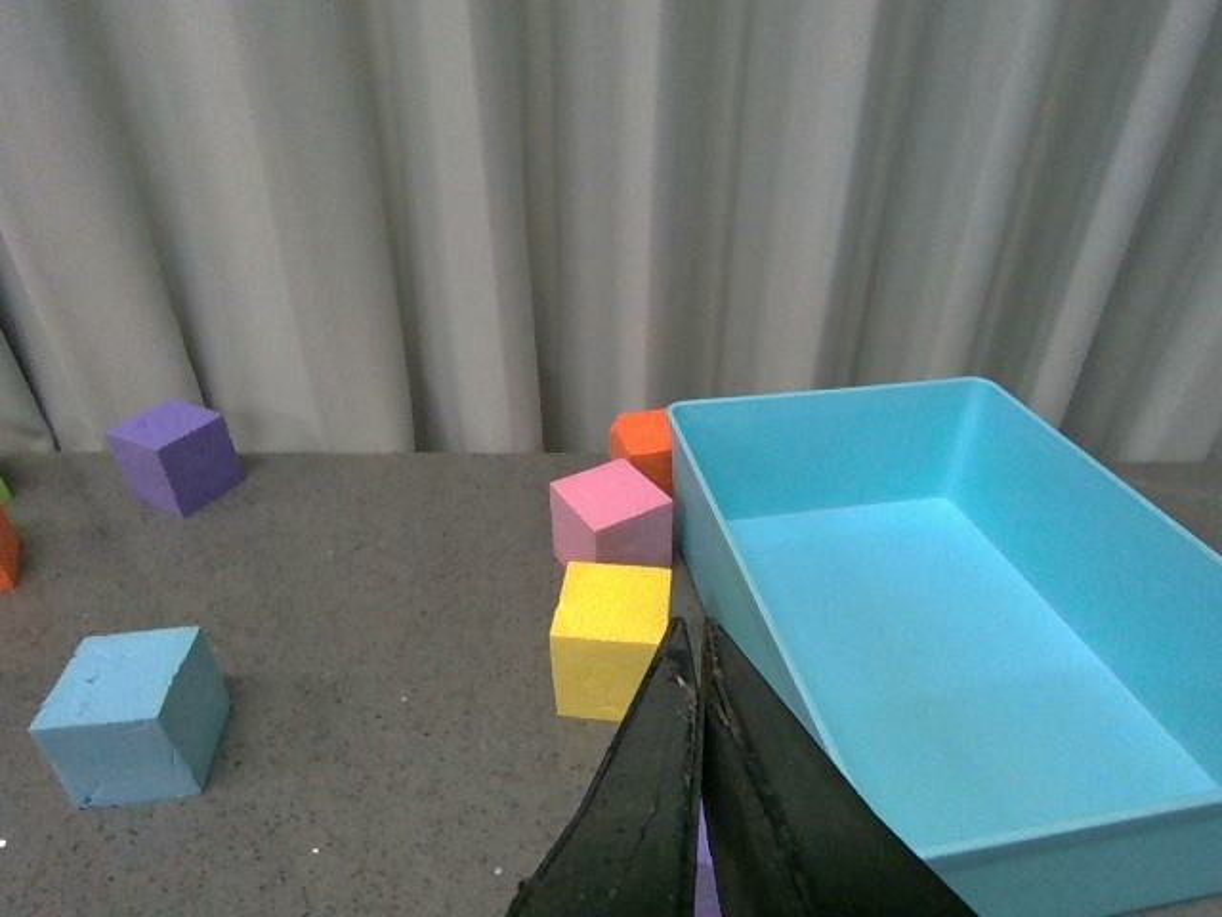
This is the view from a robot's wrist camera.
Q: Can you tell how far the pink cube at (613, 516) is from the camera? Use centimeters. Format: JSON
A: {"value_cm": 46.3}
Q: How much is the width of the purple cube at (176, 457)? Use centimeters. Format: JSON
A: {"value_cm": 8.4}
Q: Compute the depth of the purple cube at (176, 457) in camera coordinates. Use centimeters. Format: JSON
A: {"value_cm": 55.5}
